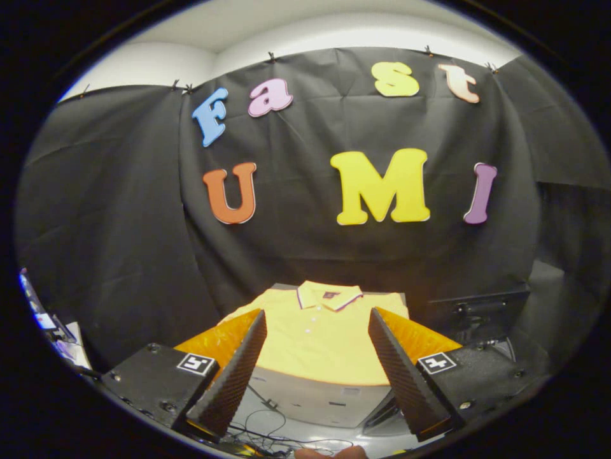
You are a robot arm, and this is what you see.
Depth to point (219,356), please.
7.8 centimetres
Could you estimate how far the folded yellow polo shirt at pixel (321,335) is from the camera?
33.8 centimetres
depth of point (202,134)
85.9 centimetres
